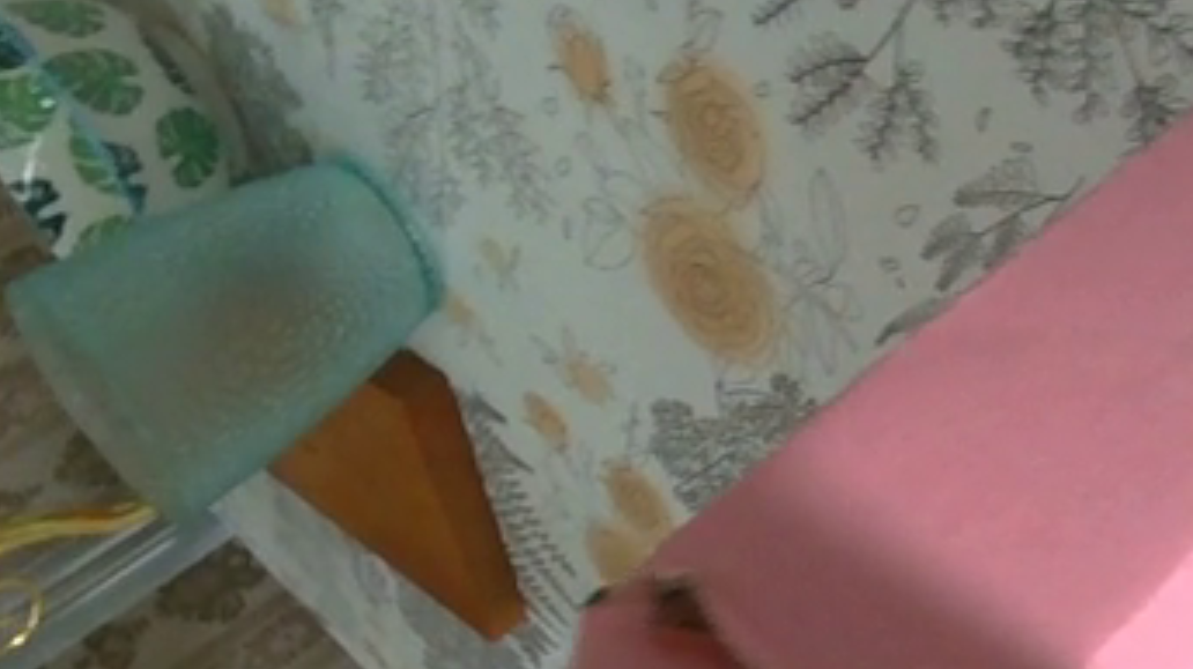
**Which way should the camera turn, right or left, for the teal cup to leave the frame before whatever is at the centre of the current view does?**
right

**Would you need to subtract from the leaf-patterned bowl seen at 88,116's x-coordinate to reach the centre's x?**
no

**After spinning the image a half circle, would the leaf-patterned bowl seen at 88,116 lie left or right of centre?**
right

